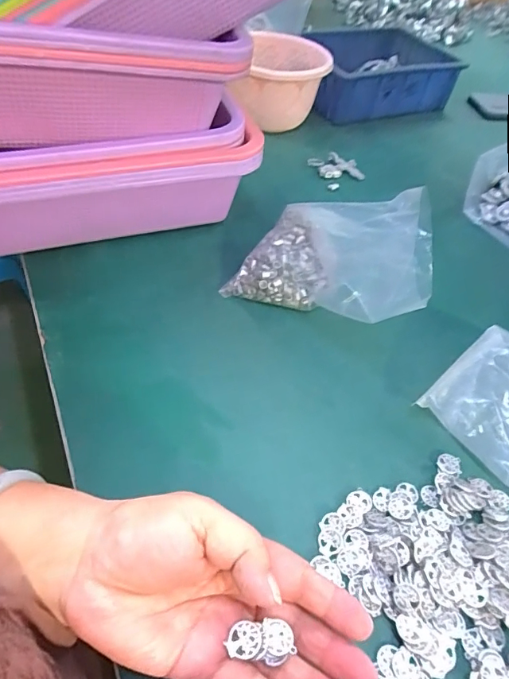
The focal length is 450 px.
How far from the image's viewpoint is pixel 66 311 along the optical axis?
38.5 centimetres

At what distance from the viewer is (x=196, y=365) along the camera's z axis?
36.5 cm

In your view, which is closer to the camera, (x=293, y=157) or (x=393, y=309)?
(x=393, y=309)

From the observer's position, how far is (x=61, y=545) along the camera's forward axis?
0.205 meters

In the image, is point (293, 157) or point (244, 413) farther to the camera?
point (293, 157)

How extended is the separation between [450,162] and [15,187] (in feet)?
1.827

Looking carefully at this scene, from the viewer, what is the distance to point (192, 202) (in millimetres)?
429

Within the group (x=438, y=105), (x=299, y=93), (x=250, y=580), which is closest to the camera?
(x=250, y=580)

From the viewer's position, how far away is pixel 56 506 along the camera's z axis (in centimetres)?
21.9

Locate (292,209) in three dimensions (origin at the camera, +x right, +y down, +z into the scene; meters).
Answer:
(0.037, -0.126, 0.438)

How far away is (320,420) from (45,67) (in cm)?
31.2

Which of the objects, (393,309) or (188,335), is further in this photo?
(188,335)

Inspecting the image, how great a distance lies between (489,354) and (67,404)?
32.2cm

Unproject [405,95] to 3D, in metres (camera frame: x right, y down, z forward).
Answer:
(0.231, -0.373, 0.691)

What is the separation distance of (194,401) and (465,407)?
200mm

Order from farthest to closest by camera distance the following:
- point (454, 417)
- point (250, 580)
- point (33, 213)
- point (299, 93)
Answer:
point (299, 93), point (33, 213), point (454, 417), point (250, 580)

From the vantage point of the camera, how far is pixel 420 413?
34.7 centimetres

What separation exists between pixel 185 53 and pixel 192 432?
0.273m

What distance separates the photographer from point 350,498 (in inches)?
11.69

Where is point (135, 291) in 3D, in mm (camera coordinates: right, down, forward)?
(-108, -44, 412)

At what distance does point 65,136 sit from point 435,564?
1.314 feet

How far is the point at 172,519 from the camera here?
0.654 ft

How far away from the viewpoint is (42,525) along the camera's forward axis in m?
0.210
